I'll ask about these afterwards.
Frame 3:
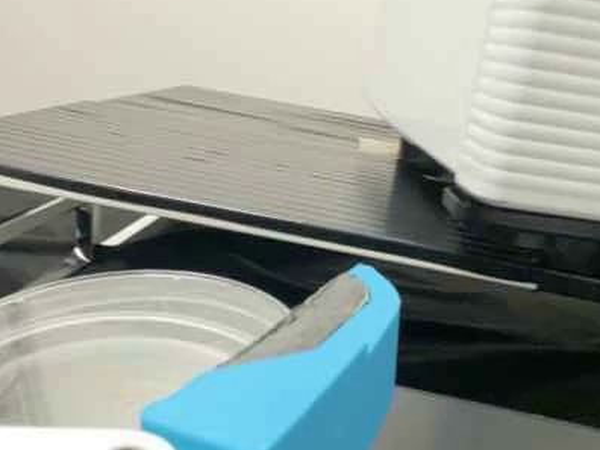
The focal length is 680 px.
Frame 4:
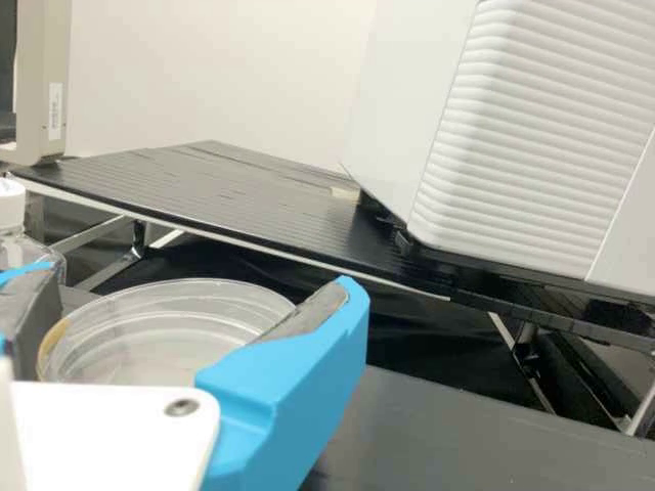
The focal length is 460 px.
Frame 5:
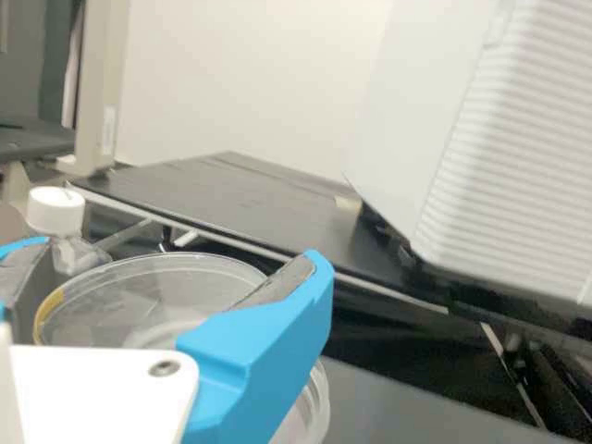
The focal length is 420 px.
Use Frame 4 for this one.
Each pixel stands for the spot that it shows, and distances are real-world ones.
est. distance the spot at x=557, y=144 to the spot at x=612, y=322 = 187 mm
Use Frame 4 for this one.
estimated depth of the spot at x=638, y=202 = 319 mm
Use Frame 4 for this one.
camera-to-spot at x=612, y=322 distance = 397 mm
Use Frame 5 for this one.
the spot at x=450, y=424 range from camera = 201 mm
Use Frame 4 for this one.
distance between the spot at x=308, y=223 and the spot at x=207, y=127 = 640 mm
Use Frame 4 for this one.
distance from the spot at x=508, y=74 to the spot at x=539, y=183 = 76 mm
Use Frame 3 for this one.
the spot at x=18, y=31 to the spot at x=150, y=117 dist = 525 mm
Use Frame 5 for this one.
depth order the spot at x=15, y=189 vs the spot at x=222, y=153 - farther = the spot at x=222, y=153
